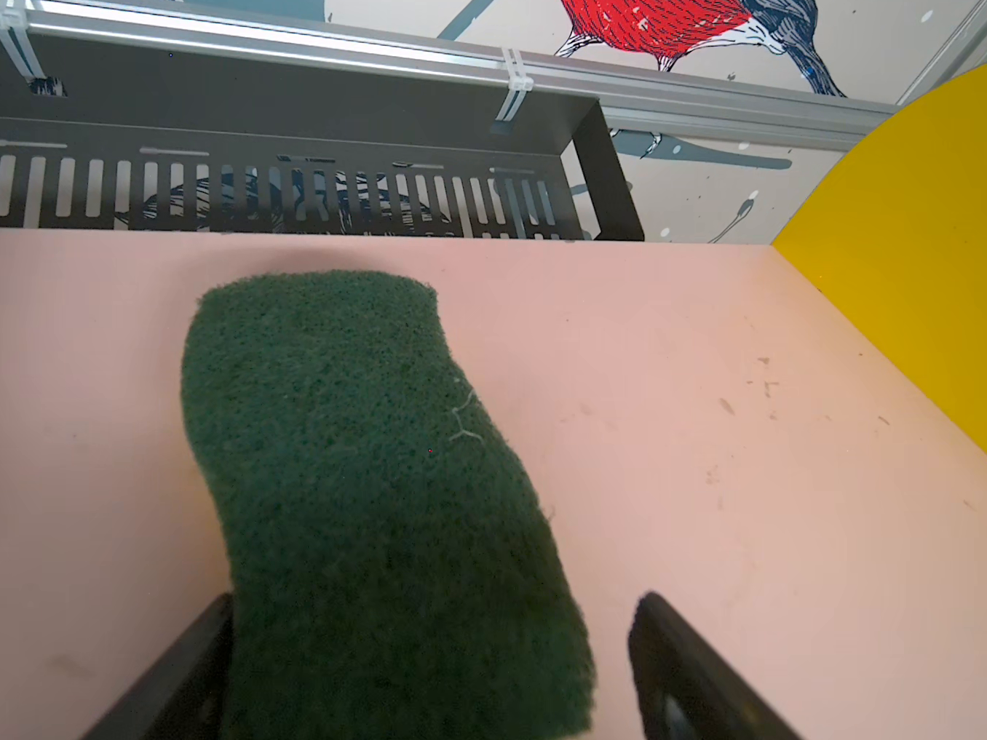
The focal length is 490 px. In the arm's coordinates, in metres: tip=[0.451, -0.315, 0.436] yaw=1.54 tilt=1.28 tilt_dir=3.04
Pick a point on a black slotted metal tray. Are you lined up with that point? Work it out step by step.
Black slotted metal tray: pixel (223, 129)
Where the gripper would land if lowered straight down: (417, 643)
Error right in the image ≈ -0.124 m
Error up in the image ≈ 0.274 m
Image right, in the arm's axes = (cos(yaw), sin(yaw)) = (cos(1.54), sin(1.54)) = (0.031, 1.000)
Image up, in the arm's axes = (-sin(yaw), cos(yaw)) = (-1.000, 0.031)
Move = error right × image right + error up × image up = -0.124 × (0.031, 1.000) + 0.274 × (-1.000, 0.031) = (-0.278, -0.116) m
Goal = tip + move = (0.451, -0.315) + (-0.278, -0.116) = (0.173, -0.431) m
Distance to move = √((-0.278)² + (-0.116)²) = 0.301 m
Lined up (within 0.02 m)? 0.301 ≥ 0.02, so no
